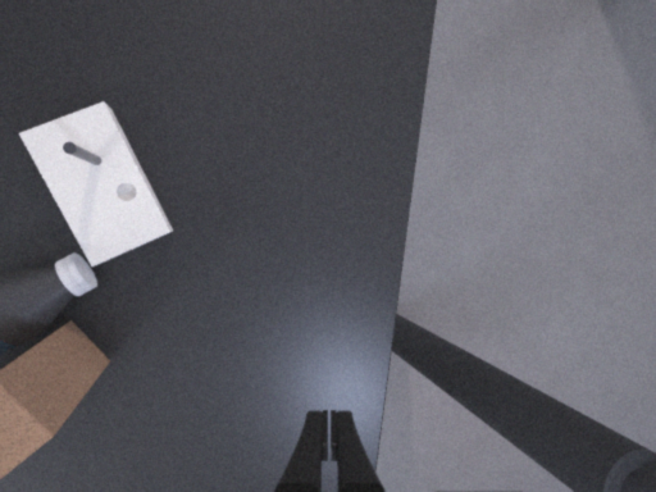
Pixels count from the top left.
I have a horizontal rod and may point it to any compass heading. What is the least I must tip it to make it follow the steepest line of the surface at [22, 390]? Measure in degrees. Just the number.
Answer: 90
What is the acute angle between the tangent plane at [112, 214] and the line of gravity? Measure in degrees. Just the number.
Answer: 90
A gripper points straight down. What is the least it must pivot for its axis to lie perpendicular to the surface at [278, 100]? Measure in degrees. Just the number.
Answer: 0
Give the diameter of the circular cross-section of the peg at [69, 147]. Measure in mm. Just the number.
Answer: 8
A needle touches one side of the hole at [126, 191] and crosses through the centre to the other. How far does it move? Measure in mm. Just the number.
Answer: 14
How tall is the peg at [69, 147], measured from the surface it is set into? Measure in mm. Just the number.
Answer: 62
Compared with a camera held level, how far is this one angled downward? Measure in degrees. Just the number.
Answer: 76
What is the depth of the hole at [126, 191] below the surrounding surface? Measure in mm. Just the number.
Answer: 6
